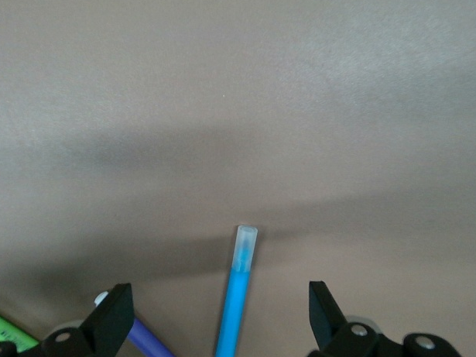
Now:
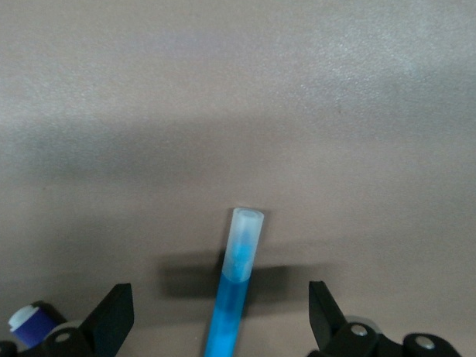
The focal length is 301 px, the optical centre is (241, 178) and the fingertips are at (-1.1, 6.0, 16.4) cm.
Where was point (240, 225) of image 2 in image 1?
[241, 237]
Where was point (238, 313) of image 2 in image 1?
[242, 294]
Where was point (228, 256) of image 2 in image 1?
[234, 257]
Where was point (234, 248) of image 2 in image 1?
[238, 252]
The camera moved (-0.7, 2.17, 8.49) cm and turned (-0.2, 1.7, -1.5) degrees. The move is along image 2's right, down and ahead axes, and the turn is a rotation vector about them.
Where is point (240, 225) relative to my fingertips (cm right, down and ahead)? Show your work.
In image 1: (241, 237)
Lens distortion: small
Corrected for the turn = (241, 237) rotated by (0.2, -1.7, 1.5) degrees = (231, 236)
Disparity in y = 236 - 225 = 11 px
Pixels from centre = 236 - 178 = 58 px
Depth = (focal length * move down - pixels from centre * move ahead) / disparity = (301 * 2.17 - 58 * 8.49) / 11 = (653.17 - 492.42) / 11 = 160.75 / 11 = 14.6 cm
Right of the camera = (x - centre x) * depth / focal length = (240 - 241) * 14.6 / 301 = 0.0 cm
Down from the camera = (y - centre y) * depth / focal length = (225 - 178) * 14.6 / 301 = 2.3 cm
From the fingertips = (right, down, depth) - fingertips = (0.0, 2.3, 14.6) - (-1.1, 6.0, 16.4) = (1.1, -3.7, -1.8) cm
Between the fingers? no
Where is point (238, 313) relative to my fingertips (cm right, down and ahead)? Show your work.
In image 1: (242, 294)
Lens distortion: small
Corrected for the turn = (242, 294) rotated by (0.2, -1.7, 1.5) degrees = (230, 293)
Disparity in y = 293 - 313 = -20 px
Pixels from centre = 293 - 178 = 115 px
Depth = (focal length * move down - pixels from centre * move ahead) / disparity = (301 * 2.17 - 115 * 8.49) / (-20) = (653.17 - 976.35) / (-20) = -323.18 / (-20) = 16.2 cm
Right of the camera = (x - centre x) * depth / focal length = (238 - 241) * 16.2 / 301 = -0.2 cm
Down from the camera = (y - centre y) * depth / focal length = (313 - 178) * 16.2 / 301 = 7.3 cm
From the fingertips = (right, down, depth) - fingertips = (-0.2, 7.3, 16.2) - (-1.1, 6.0, 16.4) = (0.9, 1.3, -0.2) cm
Between the fingers? maybe
